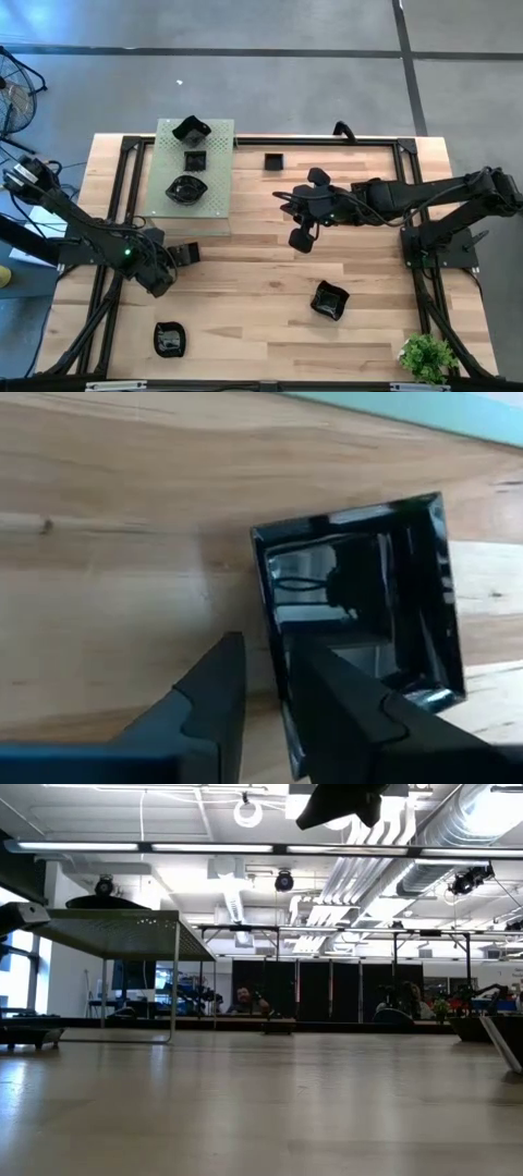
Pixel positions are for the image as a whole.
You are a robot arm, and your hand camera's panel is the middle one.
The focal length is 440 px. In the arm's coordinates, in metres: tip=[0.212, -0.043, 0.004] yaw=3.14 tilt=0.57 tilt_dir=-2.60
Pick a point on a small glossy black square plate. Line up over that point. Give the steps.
Small glossy black square plate: at (359, 597)
Where the gripper would land: (250, 647)
Gap right in the picture ≈ 0.023 m
Gap up in the picture ≈ 0.014 m
Picture right, in the arm's axes = (cos(yaw), sin(yaw)) = (cos(3.14), sin(3.14)) = (-1.000, 0.002)
Picture up, in the arm's axes = (-sin(yaw), cos(yaw)) = (-0.002, -1.000)
Move = gap right · picture right + gap up · picture up = 0.023 · (-1.000, 0.002) + 0.014 · (-0.002, -1.000) = (-0.023, -0.014) m
Target = tip + move = (0.212, -0.043) + (-0.023, -0.014) = (0.189, -0.057) m
Length of the move = √((-0.023)² + (-0.014)²) = 0.027 m
Lined up before the move (within 0.02 m)? 0.027 ≥ 0.02, so no
